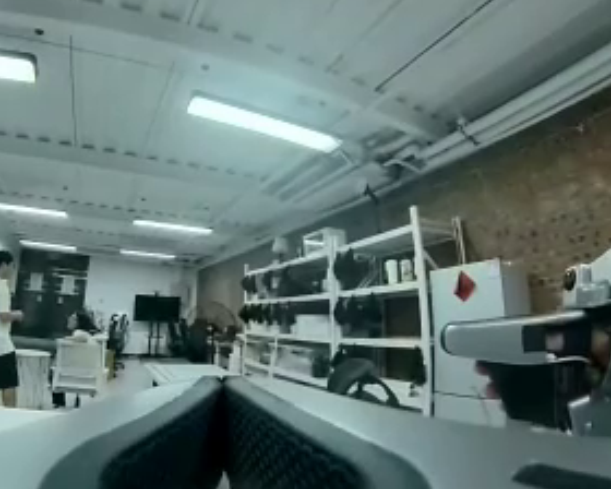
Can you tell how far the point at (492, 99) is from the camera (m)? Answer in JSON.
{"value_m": 2.71}
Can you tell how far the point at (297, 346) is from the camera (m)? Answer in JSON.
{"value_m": 3.80}
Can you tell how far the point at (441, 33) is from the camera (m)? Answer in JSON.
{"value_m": 2.00}
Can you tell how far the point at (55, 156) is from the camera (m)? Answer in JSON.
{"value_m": 2.71}
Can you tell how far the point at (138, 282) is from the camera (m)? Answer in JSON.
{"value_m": 5.06}
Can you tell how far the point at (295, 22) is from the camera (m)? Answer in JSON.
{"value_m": 1.83}
